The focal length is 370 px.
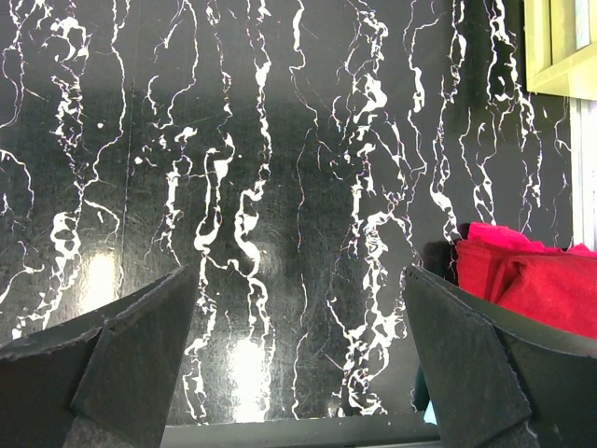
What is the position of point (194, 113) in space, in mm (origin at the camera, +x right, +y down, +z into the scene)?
(-109, -116, 369)

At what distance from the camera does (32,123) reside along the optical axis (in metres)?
0.341

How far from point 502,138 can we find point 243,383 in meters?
0.401

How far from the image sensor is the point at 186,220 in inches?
14.23

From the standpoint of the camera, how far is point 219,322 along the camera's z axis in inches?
14.25

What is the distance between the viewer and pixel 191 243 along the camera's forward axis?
0.361 meters

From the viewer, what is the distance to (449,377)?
10.5cm

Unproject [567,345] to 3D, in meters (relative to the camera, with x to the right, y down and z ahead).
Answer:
(0.050, 0.022, 0.068)

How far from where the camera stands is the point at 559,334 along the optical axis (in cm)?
7.9

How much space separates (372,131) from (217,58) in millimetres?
181

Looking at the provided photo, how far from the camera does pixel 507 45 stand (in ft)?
1.444

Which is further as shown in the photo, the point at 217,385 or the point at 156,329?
the point at 217,385

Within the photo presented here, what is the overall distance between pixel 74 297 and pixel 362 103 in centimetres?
35.1

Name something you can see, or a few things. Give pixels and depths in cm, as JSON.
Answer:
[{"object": "marble mat", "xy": [298, 345], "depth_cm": 37.5}]

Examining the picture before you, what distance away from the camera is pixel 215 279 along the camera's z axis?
363mm

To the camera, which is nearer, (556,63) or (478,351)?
(478,351)

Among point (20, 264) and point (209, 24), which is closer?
point (20, 264)

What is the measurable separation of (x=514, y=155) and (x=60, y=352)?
0.485 meters
